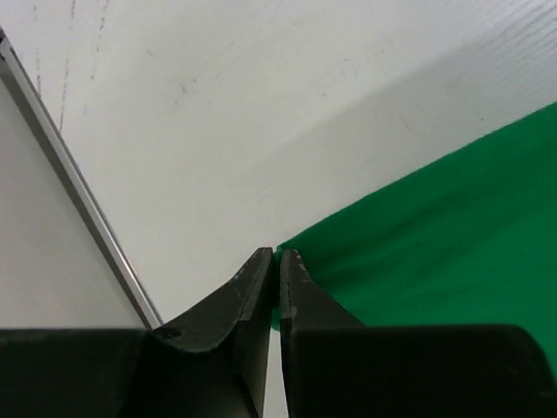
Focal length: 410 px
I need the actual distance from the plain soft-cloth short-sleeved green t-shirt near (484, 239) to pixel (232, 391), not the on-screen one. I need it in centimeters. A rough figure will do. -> The distance from the plain soft-cloth short-sleeved green t-shirt near (484, 239) to pixel (232, 391) is 13 cm.
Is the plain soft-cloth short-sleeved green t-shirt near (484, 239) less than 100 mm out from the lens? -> No.
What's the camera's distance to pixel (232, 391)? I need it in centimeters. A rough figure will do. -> Measured from the camera, pixel (232, 391) is 7 cm away.
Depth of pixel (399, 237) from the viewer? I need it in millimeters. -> From the lens, pixel (399, 237) is about 161 mm away.
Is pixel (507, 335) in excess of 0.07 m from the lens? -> No.
